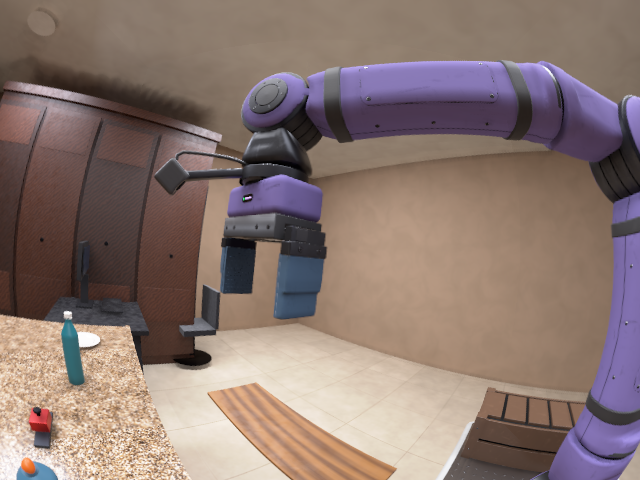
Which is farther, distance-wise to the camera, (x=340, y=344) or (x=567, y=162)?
(x=340, y=344)

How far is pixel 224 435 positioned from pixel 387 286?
124.39 inches

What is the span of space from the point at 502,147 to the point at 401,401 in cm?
340.4

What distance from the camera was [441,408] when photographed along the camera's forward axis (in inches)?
80.32

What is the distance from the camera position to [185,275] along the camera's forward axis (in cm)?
258.3

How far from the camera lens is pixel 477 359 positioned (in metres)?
2.749

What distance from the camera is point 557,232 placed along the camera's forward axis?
2221 millimetres

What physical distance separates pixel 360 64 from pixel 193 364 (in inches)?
138.94

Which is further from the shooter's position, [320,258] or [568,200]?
[568,200]

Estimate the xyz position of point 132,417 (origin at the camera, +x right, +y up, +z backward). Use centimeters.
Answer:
(-57.6, -54.5, -49.4)

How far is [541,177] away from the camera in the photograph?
7.881 ft

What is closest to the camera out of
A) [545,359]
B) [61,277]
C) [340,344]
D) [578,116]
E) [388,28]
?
[578,116]

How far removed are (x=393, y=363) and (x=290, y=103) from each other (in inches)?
152.21

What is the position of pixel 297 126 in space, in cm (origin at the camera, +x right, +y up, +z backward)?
(-2.1, 10.8, -22.6)

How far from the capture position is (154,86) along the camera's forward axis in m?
2.094

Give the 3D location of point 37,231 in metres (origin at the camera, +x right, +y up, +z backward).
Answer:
(-2.704, 0.081, -1.345)

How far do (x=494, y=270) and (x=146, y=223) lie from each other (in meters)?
4.205

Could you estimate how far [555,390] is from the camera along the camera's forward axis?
72.23 inches

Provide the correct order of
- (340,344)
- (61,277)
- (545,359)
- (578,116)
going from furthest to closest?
(340,344)
(545,359)
(61,277)
(578,116)

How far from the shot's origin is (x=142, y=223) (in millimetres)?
2236

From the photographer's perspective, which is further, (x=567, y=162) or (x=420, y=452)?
(x=567, y=162)

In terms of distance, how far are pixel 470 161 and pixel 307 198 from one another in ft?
12.631

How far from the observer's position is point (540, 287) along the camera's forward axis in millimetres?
2319
